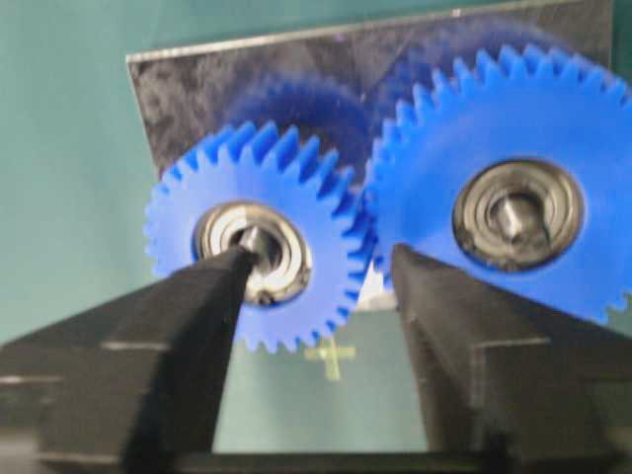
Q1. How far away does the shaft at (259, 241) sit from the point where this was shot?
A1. Its depth is about 17.1 centimeters.

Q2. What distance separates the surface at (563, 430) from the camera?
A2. It's roughly 7.7 centimeters from the lens.

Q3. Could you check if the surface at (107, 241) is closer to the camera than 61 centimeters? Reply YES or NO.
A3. YES.

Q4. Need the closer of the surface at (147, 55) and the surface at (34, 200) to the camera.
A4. I'd say the surface at (147, 55).

